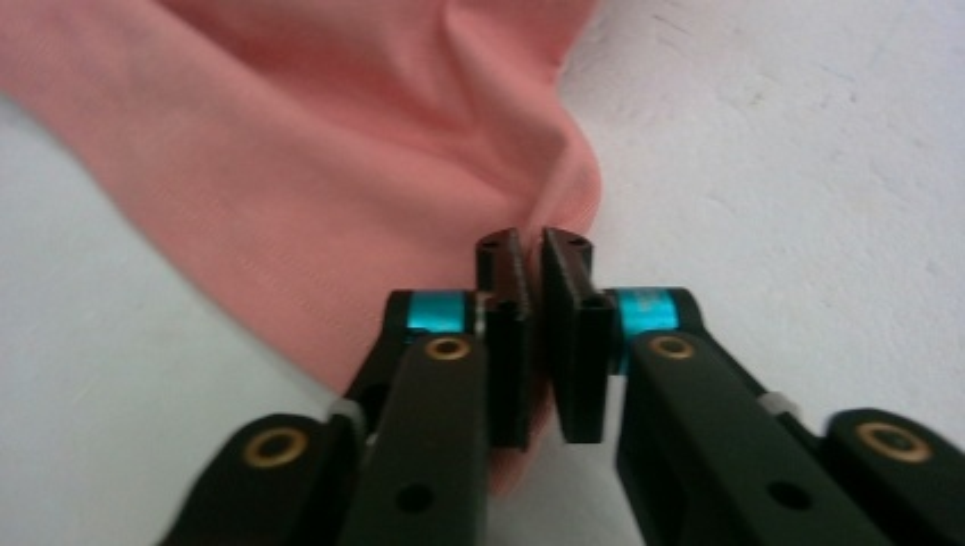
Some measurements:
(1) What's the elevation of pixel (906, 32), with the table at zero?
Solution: It's 0.0 centimetres up.
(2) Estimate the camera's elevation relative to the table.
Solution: It's 10.3 centimetres up.
